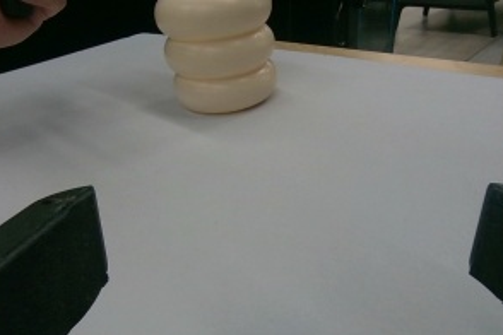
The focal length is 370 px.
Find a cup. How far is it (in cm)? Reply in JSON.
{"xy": [219, 58], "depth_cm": 31.4}
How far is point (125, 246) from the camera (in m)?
0.212
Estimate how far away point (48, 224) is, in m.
0.070
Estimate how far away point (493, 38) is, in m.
2.788
